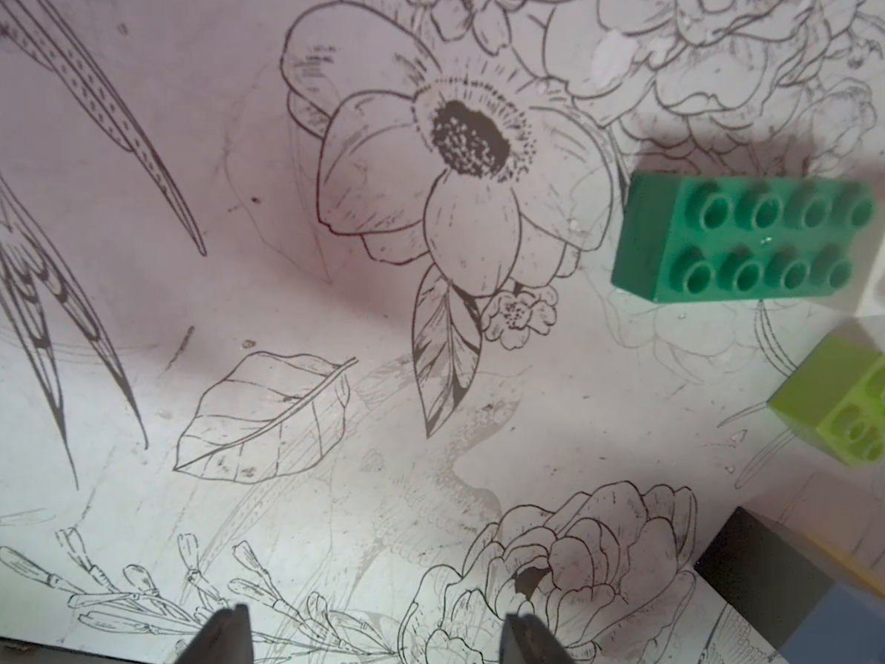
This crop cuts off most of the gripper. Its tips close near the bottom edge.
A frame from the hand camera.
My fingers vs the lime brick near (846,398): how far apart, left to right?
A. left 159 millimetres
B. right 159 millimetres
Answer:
B
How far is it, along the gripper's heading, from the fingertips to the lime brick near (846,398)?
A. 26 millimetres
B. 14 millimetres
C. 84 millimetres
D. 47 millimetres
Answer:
C
